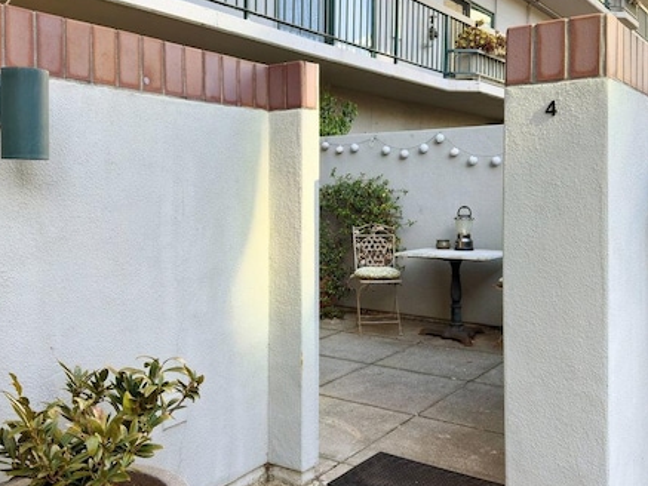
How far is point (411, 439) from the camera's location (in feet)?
13.8

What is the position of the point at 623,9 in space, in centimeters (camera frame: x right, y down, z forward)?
(827, -645, 1886)

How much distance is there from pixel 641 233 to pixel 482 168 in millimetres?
4539

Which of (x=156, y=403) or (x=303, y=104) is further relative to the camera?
(x=303, y=104)

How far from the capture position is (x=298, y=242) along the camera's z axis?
3.39 metres

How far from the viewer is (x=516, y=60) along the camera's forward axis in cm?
277

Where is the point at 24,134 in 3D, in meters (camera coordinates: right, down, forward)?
(-0.96, -0.35, 2.15)

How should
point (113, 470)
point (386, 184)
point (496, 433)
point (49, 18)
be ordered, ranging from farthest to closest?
point (386, 184) → point (496, 433) → point (49, 18) → point (113, 470)

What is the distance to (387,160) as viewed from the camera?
26.9 feet

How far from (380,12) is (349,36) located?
2.95 ft

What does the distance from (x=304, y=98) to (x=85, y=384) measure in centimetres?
175

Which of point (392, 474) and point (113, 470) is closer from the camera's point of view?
point (113, 470)

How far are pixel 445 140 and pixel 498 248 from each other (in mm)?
1361

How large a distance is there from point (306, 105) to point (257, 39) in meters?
4.16

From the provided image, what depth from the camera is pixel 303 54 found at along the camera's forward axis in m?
7.94

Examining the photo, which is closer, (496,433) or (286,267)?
(286,267)

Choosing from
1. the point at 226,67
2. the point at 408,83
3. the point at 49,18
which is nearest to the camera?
the point at 49,18

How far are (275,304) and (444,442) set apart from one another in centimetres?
149

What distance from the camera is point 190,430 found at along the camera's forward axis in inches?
120

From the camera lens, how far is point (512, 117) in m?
2.79

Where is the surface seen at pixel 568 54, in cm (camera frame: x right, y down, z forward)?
(95, -73, 264)

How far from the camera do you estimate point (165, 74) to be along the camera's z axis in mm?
2881

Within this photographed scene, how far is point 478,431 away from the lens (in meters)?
4.33
